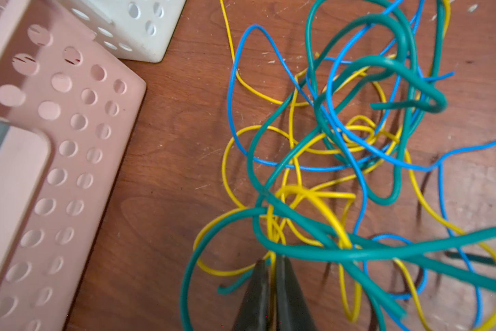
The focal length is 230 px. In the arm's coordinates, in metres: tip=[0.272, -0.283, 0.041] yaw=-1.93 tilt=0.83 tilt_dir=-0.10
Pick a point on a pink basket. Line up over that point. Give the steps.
Pink basket: at (33, 75)
Spot straight below the gripper: (289, 255)
Gap right in the picture ≈ -0.101 m
Gap up in the picture ≈ 0.074 m
Picture right, in the arm's axes = (cos(yaw), sin(yaw)) = (cos(-1.93), sin(-1.93)) = (-0.352, -0.936)
Picture up, in the arm's axes = (-sin(yaw), cos(yaw)) = (0.936, -0.352)
Move = gap right * picture right + gap up * picture up = -0.101 * (-0.352, -0.936) + 0.074 * (0.936, -0.352) = (0.105, 0.068) m
Target = tip + move = (0.272, -0.283) + (0.105, 0.068) = (0.377, -0.215) m
Distance to move = sqrt(0.105^2 + 0.068^2) = 0.125 m
Already lined up (within 0.02 m)? 0.125 >= 0.02, so no
